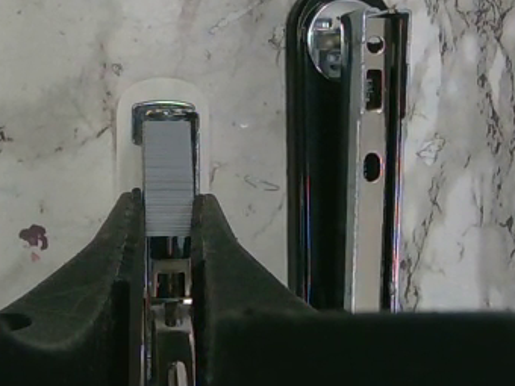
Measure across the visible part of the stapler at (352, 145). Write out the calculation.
True span ≈ 3.8 cm
Edges: (287, 143), (402, 147)
Span in the image = sqrt((402 - 287)^2 + (147 - 143)^2) = 115 px
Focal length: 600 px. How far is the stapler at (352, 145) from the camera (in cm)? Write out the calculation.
Depth = focal length * true span / span in the image = 600 * 3.8 / 115 = 19.8 cm
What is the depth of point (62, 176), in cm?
19.3
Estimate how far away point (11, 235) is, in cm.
19.1
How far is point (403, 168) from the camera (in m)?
0.213
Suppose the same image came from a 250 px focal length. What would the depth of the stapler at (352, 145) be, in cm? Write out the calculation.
Depth = focal length * true span / span in the image = 250 * 3.8 / 115 = 8.3 cm
